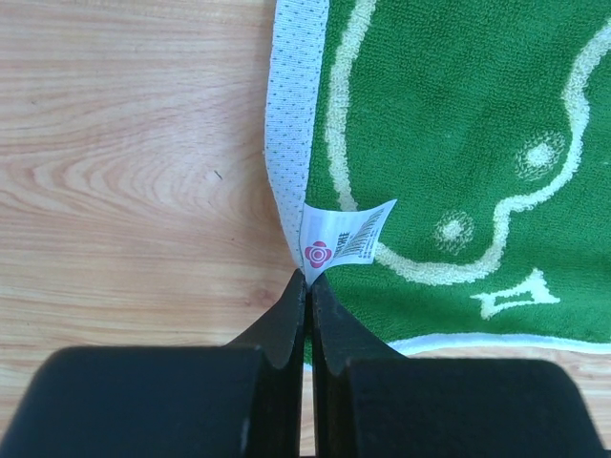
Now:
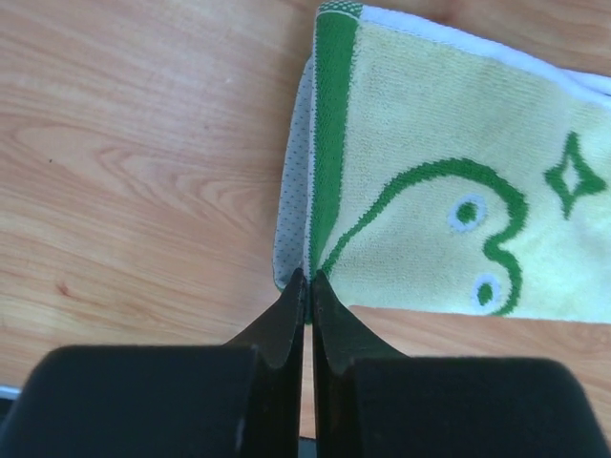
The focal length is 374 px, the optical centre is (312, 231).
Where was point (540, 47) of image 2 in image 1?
out of view
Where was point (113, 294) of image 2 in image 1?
[36, 329]
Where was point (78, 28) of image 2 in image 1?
out of view
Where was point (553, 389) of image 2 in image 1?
on the gripper
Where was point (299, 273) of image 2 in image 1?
on the gripper
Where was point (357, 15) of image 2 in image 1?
out of view
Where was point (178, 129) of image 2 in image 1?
[6, 115]
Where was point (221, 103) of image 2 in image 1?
[34, 69]
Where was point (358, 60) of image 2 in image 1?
out of view
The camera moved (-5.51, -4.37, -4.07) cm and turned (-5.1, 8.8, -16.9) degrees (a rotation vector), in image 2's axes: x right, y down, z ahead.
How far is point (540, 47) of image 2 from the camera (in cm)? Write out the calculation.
In image 1: out of view, so can't triangulate
Estimated depth ≈ 14.5 cm
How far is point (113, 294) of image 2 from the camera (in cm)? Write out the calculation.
In image 1: (36, 329)
Lens distortion: small
With the camera's turn undone = (36, 329) rotated by (5.1, -8.8, 16.9) degrees = (-76, 202)
Disparity in x = -76 - 113 = -189 px
Pixels from centre = -76 - 312 = -388 px
Depth = (focal length · move right - pixels from centre · move ahead) / disparity = (374 · (-5.51) - (-388) · (-4.07)) / (-189) = (-2060.74 - 1579.16) / (-189) = -3639.9 / (-189) = 19.3 cm
